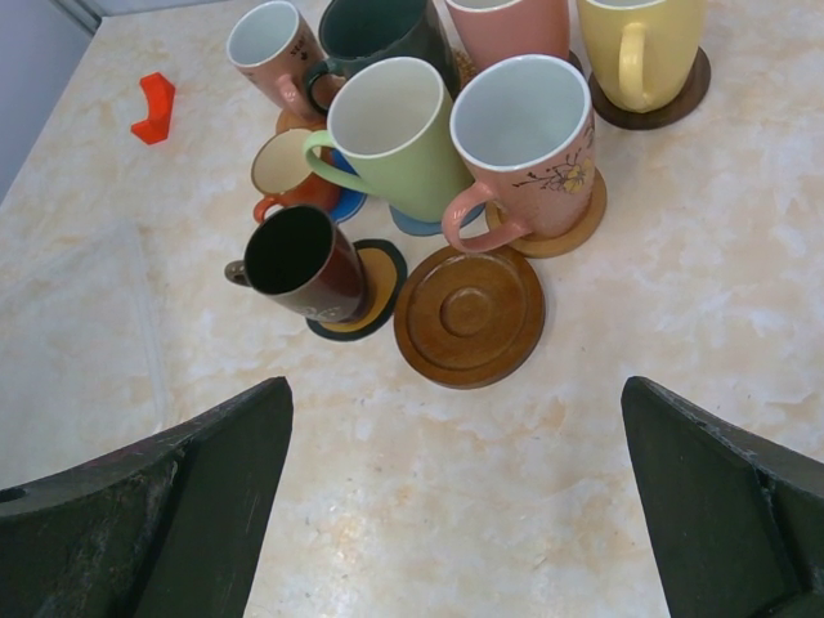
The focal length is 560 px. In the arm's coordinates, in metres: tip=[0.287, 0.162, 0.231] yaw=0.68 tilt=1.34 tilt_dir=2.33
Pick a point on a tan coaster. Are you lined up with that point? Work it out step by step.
Tan coaster: at (541, 247)
Going straight down, the gripper lands at: (572, 499)
Offset right in the image ≈ -0.006 m
Offset up in the image ≈ 0.169 m
Image right, in the arm's axes = (cos(yaw), sin(yaw)) = (cos(0.68), sin(0.68)) = (0.778, 0.629)
Image up, in the arm's axes = (-sin(yaw), cos(yaw)) = (-0.629, 0.778)
Move = offset right * image right + offset up * image up = -0.006 * (0.778, 0.629) + 0.169 * (-0.629, 0.778) = (-0.111, 0.128) m
Target = tip + move = (0.287, 0.162) + (-0.111, 0.128) = (0.176, 0.290) m
Length of the move = sqrt((-0.111)^2 + 0.128^2) = 0.169 m
Lined up (within 0.02 m)? 0.169 >= 0.02, so no
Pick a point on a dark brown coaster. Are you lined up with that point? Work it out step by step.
Dark brown coaster: at (469, 308)
Going straight down, the gripper lands at: (572, 499)
Offset right in the image ≈ -0.061 m
Offset up in the image ≈ 0.132 m
Image right, in the arm's axes = (cos(yaw), sin(yaw)) = (cos(0.68), sin(0.68)) = (0.778, 0.629)
Image up, in the arm's axes = (-sin(yaw), cos(yaw)) = (-0.629, 0.778)
Move = offset right * image right + offset up * image up = -0.061 * (0.778, 0.629) + 0.132 * (-0.629, 0.778) = (-0.130, 0.064) m
Target = tip + move = (0.287, 0.162) + (-0.130, 0.064) = (0.157, 0.226) m
Length of the move = sqrt((-0.130)^2 + 0.064^2) = 0.145 m
Lined up (within 0.02 m)? 0.145 >= 0.02, so no
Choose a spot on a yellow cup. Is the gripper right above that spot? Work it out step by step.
Yellow cup: at (643, 35)
Going straight down, the gripper lands at: (572, 499)
Offset right in the image ≈ 0.077 m
Offset up in the image ≈ 0.243 m
Image right, in the arm's axes = (cos(yaw), sin(yaw)) = (cos(0.68), sin(0.68)) = (0.778, 0.629)
Image up, in the arm's axes = (-sin(yaw), cos(yaw)) = (-0.629, 0.778)
Move = offset right * image right + offset up * image up = 0.077 * (0.778, 0.629) + 0.243 * (-0.629, 0.778) = (-0.093, 0.237) m
Target = tip + move = (0.287, 0.162) + (-0.093, 0.237) = (0.194, 0.399) m
Length of the move = sqrt((-0.093)^2 + 0.237^2) = 0.255 m
Lined up (within 0.02 m)? 0.255 >= 0.02, so no
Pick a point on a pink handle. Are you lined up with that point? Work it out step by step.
Pink handle: at (477, 193)
Going straight down, the gripper lands at: (572, 499)
Offset right in the image ≈ -0.029 m
Offset up in the image ≈ 0.161 m
Image right, in the arm's axes = (cos(yaw), sin(yaw)) = (cos(0.68), sin(0.68)) = (0.778, 0.629)
Image up, in the arm's axes = (-sin(yaw), cos(yaw)) = (-0.629, 0.778)
Move = offset right * image right + offset up * image up = -0.029 * (0.778, 0.629) + 0.161 * (-0.629, 0.778) = (-0.124, 0.107) m
Target = tip + move = (0.287, 0.162) + (-0.124, 0.107) = (0.163, 0.269) m
Length of the move = sqrt((-0.124)^2 + 0.107^2) = 0.164 m
Lined up (within 0.02 m)? 0.164 >= 0.02, so no
